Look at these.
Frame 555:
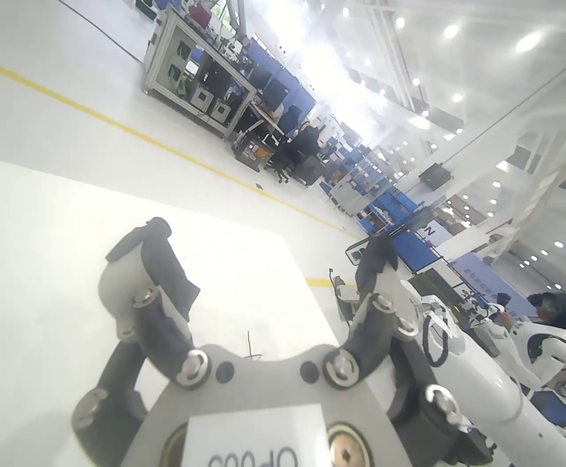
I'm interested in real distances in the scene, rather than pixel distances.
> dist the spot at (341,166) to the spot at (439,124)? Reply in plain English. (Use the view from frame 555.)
distance from the spot at (341,166) to the spot at (439,124) is roughly 3.21 metres
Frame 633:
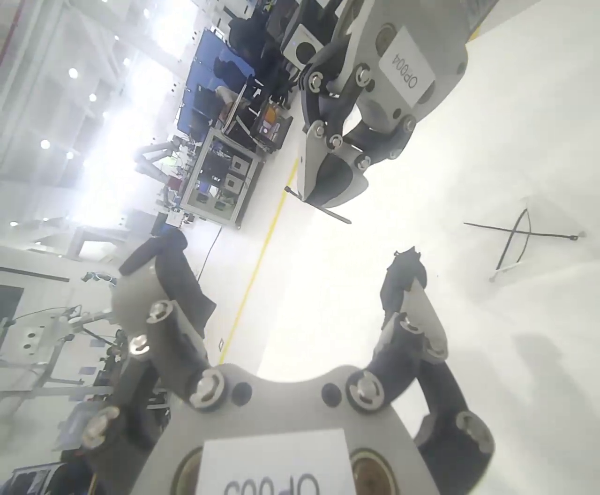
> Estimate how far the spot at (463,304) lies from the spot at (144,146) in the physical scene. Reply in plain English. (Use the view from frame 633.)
A string stretched from the spot at (144,146) to the spot at (463,304) would measure 3.75 metres.
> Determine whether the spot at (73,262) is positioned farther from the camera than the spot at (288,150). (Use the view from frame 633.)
Yes
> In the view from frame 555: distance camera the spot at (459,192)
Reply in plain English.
In camera coordinates, the spot at (459,192) has a depth of 5.45 metres.
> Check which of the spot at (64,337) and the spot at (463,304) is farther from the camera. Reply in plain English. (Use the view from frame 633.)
Looking at the spot at (64,337) and the spot at (463,304), the one further back is the spot at (64,337).
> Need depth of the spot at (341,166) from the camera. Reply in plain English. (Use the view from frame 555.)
The distance from the camera to the spot at (341,166) is 6.22 metres.
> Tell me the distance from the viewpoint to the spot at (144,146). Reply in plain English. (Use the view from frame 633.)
The spot at (144,146) is at a depth of 2.92 metres.
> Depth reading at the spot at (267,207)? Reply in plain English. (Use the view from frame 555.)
The distance between the lens and the spot at (267,207) is 2.69 metres.
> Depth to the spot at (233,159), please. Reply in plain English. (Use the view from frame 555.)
Looking through the camera, the spot at (233,159) is about 2.98 metres away.
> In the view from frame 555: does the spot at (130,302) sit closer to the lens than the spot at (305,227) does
Yes
